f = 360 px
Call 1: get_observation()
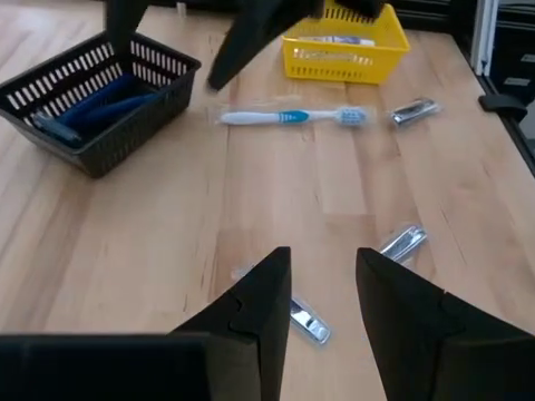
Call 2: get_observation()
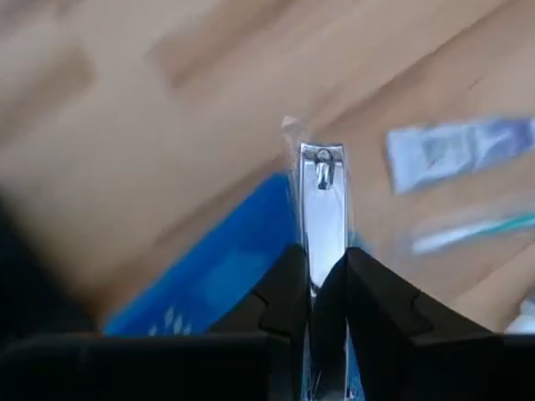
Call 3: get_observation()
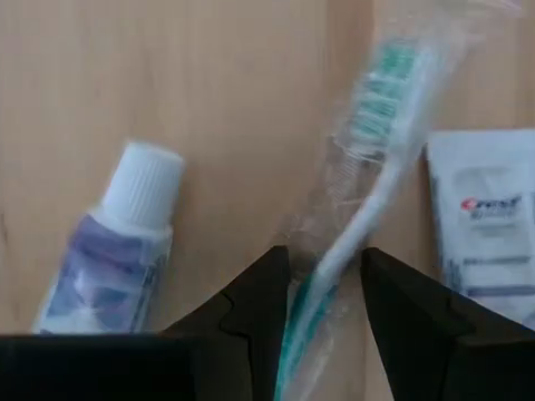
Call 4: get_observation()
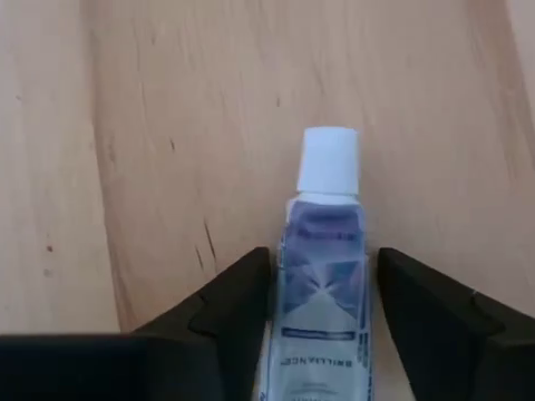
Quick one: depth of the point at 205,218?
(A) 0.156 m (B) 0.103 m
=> B
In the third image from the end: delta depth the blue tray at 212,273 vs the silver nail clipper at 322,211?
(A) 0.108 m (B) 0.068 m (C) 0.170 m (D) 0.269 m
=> A
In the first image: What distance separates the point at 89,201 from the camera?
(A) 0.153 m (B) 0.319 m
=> B
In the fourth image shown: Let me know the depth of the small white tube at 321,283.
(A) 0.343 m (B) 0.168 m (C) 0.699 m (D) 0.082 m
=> D
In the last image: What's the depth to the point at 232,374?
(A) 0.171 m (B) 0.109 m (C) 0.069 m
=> C
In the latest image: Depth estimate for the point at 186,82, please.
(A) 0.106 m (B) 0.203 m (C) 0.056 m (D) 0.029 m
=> A
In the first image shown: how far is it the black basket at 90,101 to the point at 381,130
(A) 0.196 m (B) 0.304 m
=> B
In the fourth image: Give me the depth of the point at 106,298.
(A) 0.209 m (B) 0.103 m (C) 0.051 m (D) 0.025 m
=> B
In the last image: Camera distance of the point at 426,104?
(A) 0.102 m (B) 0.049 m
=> A
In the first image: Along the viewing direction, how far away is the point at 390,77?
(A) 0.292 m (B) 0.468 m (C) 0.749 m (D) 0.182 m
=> B
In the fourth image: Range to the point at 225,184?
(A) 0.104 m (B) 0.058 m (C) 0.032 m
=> A
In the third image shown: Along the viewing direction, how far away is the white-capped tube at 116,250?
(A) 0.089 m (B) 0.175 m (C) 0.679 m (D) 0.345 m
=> A
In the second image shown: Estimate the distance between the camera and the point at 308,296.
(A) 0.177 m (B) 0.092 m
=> B
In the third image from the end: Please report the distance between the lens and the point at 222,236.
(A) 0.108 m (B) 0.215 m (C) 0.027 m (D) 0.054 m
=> B
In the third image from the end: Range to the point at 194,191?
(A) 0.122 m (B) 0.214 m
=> B
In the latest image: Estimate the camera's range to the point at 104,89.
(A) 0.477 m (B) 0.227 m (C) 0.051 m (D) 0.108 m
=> D
